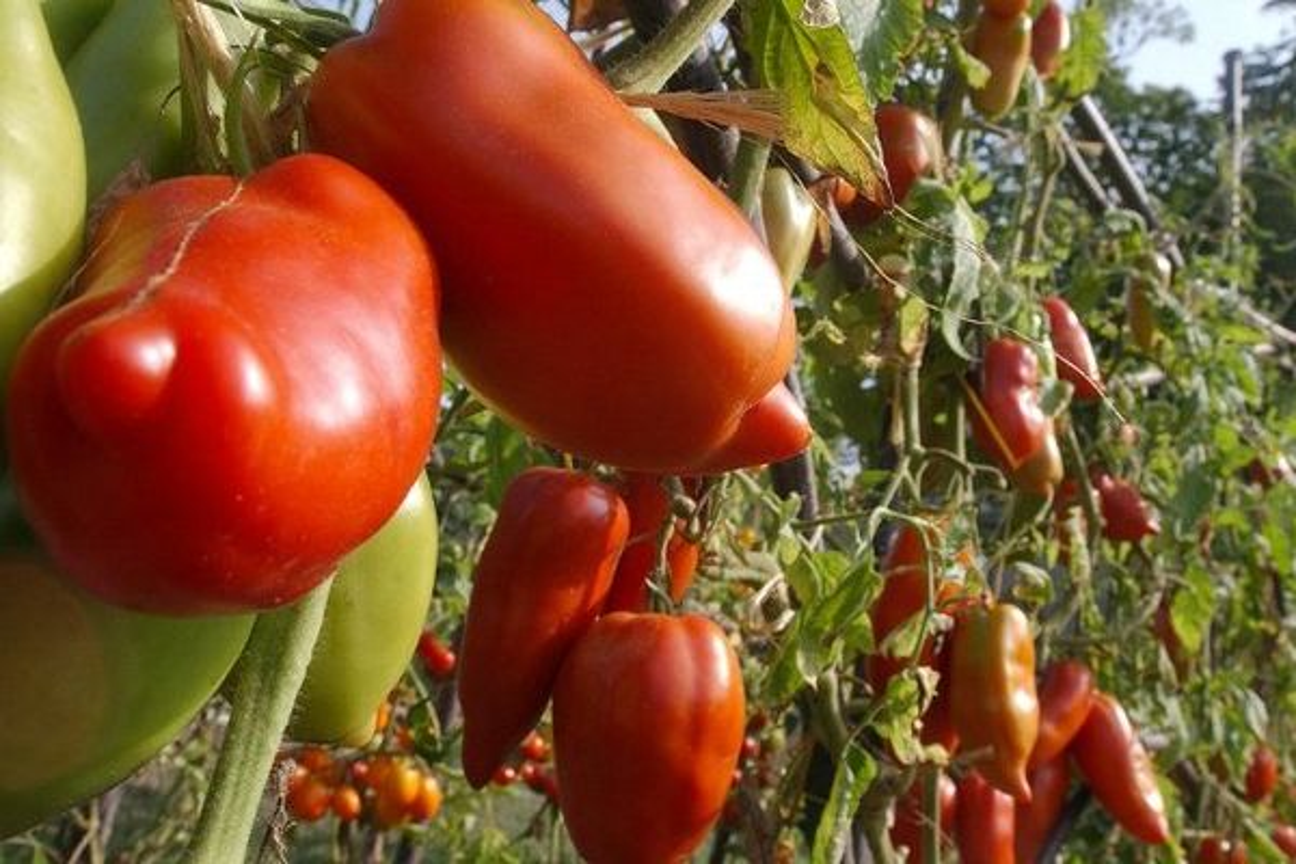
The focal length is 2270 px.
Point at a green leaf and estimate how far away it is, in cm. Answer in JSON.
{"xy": [962, 275], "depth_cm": 100.1}
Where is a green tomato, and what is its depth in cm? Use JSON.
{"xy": [370, 625], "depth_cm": 57.1}
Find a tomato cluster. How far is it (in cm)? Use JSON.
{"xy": [361, 789], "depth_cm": 193.5}
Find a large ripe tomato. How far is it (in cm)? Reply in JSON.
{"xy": [532, 605], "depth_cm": 77.5}
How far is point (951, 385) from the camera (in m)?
1.211
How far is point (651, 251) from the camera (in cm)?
48.8
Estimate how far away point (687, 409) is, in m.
0.492
